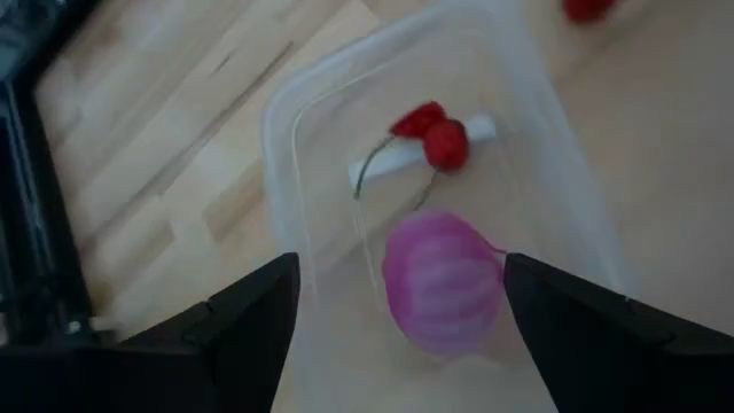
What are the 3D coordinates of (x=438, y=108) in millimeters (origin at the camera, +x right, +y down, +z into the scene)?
(34, -50, 185)

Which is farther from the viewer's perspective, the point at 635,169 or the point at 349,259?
the point at 349,259

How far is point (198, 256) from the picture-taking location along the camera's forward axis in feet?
0.825

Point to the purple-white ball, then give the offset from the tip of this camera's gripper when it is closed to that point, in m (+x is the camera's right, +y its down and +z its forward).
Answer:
(443, 282), offset (0.017, 0.007, 0.025)

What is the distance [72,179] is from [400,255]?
340 millimetres

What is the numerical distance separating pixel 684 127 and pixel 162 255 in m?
0.310

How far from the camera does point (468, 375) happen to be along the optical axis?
169 millimetres

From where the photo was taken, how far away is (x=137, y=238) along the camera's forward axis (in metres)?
0.281

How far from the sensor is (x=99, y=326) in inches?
10.22

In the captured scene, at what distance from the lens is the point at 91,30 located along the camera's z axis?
1.209 ft

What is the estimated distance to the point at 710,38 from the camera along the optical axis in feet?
0.511

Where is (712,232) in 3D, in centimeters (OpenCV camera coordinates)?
(13.4, 0.9, 14.3)

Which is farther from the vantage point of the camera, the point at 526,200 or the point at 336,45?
the point at 336,45

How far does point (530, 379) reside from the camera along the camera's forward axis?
15.9cm

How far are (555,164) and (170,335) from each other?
0.167 metres

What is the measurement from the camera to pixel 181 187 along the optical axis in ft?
0.890

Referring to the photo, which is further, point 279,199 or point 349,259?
point 279,199

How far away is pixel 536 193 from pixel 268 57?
0.199 meters
